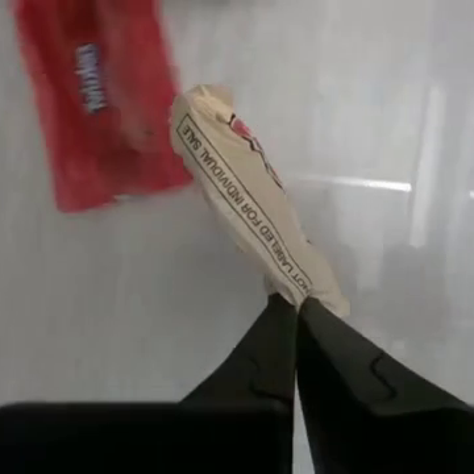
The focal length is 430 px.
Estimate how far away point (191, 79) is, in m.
0.159
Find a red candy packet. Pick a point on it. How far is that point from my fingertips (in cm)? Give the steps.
Where the fingertips would meet: at (299, 312), depth ≈ 10.9 cm
Red candy packet: at (91, 40), depth ≈ 15.8 cm
Forward = object depth − fingertip depth = 15.8 − 10.9 = 4.9 cm
Right of the fingertips ≈ -7.3 cm
Down from the fingertips ≈ -9.3 cm
Total distance = √(forward² + right² + down²) = √(4.9² + (-7.3)² + (-9.3)²) = 12.8 cm
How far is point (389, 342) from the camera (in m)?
0.155
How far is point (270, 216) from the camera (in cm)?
10.4
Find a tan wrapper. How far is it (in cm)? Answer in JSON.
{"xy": [217, 146], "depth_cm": 10.2}
